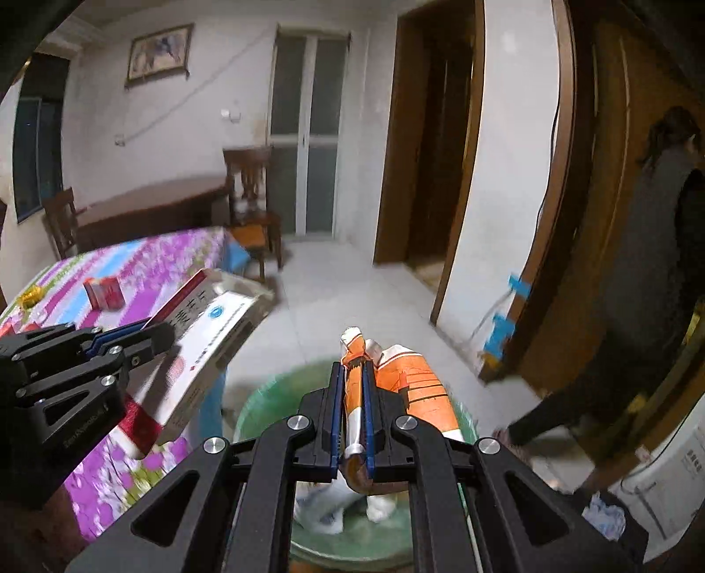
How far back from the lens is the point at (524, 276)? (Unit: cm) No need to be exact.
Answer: Approx. 95 cm.
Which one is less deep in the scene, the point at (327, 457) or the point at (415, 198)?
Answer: The point at (327, 457).
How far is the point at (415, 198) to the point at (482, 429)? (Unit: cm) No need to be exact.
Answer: Approx. 189 cm.
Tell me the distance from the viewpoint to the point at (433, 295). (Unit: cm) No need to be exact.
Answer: Approx. 187 cm.
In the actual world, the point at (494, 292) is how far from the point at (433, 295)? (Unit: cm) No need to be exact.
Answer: Approx. 79 cm.
